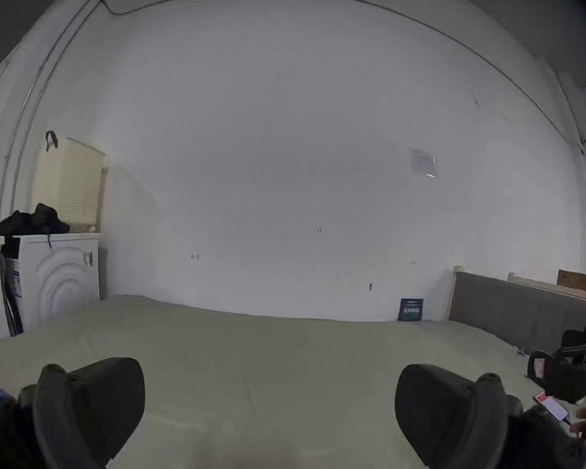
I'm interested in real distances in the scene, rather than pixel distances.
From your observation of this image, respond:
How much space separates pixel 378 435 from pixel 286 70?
1.714 metres

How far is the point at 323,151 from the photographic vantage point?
3.940ft

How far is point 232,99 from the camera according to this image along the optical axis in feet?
3.823

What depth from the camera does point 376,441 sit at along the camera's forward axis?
30.0 centimetres

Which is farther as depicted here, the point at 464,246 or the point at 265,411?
the point at 464,246

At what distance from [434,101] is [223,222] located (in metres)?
1.706

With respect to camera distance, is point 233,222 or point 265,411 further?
point 233,222

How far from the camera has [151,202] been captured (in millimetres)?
1114

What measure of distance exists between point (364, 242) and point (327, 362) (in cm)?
72.6

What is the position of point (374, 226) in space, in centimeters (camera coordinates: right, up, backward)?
(45.8, 4.9, -121.4)

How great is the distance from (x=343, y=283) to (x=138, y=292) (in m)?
1.204

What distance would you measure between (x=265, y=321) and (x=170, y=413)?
0.681 meters

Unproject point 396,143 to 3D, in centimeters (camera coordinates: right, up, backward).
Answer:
(64.3, 57.2, -124.3)

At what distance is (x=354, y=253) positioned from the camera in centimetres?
119.7

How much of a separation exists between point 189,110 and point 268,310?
1.270 m

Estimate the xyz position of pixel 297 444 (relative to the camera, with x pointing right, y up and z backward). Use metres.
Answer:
(0.019, -0.391, -0.296)

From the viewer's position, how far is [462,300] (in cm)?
105.8

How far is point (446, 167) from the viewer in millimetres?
1272

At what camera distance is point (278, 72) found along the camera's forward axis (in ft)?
3.910

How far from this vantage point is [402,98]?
1.256 m
